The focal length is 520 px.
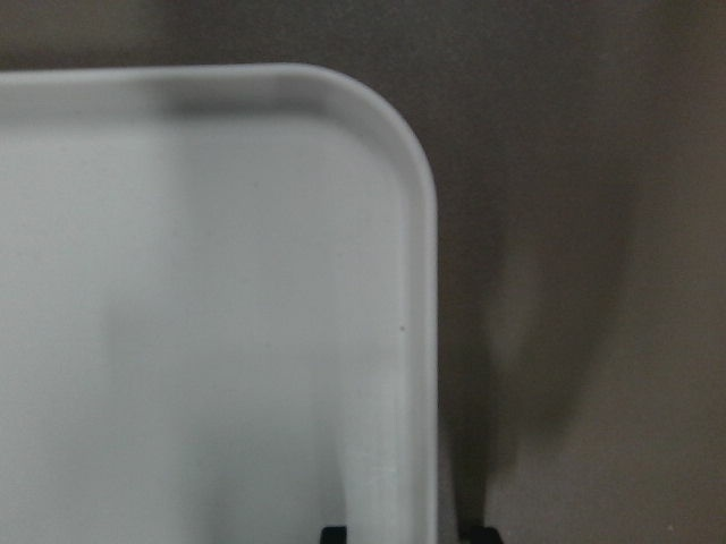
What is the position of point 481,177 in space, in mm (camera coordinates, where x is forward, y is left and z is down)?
(138, -31, -25)

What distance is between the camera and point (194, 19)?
0.13 metres

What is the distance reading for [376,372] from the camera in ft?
0.47

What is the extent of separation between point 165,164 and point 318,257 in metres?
0.04

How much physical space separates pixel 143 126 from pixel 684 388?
16.5 cm

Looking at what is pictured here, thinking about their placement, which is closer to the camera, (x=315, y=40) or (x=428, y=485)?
(x=315, y=40)

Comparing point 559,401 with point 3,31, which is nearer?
point 3,31

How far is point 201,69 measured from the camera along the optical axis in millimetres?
127

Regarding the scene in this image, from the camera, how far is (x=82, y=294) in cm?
13.7

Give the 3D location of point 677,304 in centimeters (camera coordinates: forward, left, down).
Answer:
(14.7, -8.8, 1.0)

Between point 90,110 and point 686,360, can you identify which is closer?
point 90,110

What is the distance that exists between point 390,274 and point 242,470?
0.07 meters

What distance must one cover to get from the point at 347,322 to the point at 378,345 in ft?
0.04

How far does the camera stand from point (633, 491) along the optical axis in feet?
0.52

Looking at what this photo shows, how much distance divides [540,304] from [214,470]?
10.2 cm

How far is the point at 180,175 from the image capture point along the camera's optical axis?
0.13m

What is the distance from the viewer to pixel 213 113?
13.0cm

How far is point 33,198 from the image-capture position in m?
0.13

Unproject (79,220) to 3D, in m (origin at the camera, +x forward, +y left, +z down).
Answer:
(0.134, 0.073, -0.013)

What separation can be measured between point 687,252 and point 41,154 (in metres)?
0.17

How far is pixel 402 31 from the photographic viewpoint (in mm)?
131
